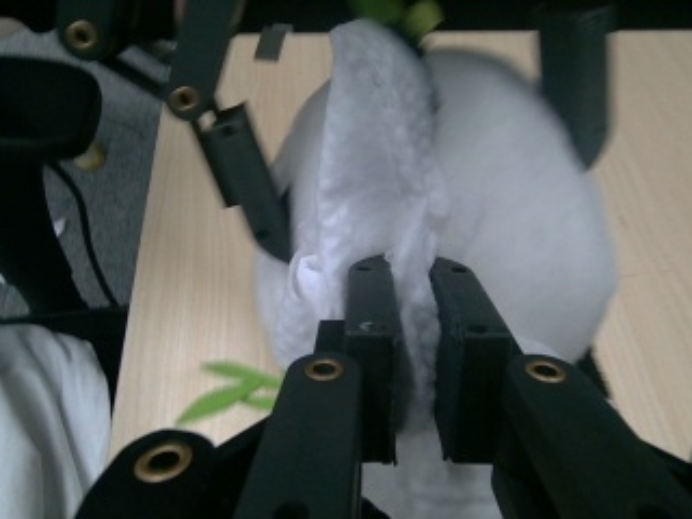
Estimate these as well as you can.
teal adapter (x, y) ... not in the image
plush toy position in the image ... (530, 206)
